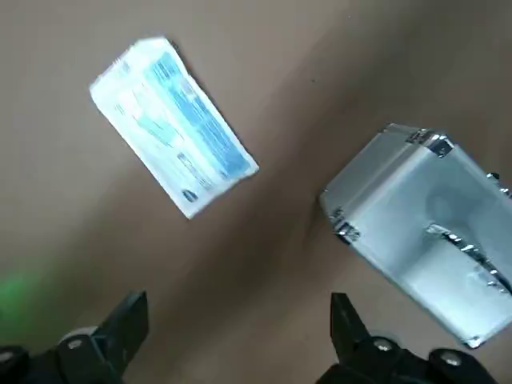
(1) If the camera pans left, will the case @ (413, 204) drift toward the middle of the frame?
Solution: no
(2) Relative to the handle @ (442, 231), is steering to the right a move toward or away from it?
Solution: toward
